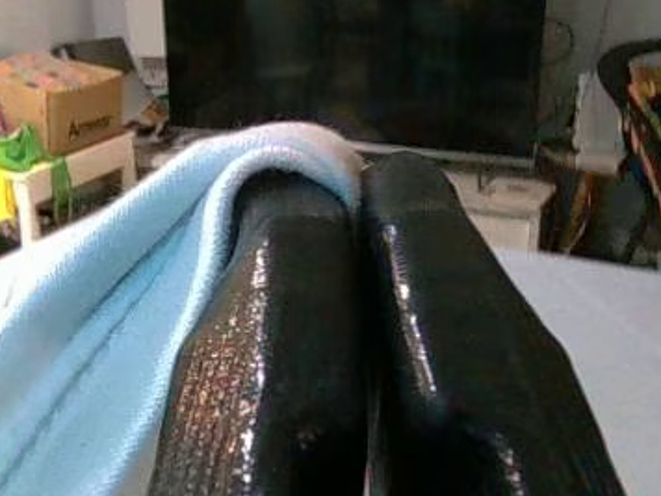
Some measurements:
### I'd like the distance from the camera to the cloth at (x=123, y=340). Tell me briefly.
That's 95 millimetres.

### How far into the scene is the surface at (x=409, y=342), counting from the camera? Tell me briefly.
About 65 millimetres.

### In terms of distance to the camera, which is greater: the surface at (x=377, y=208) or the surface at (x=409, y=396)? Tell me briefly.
The surface at (x=377, y=208) lies farther out.

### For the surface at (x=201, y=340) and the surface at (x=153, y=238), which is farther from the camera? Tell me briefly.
The surface at (x=153, y=238) is deeper.

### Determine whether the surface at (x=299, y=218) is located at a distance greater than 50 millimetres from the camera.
Yes.

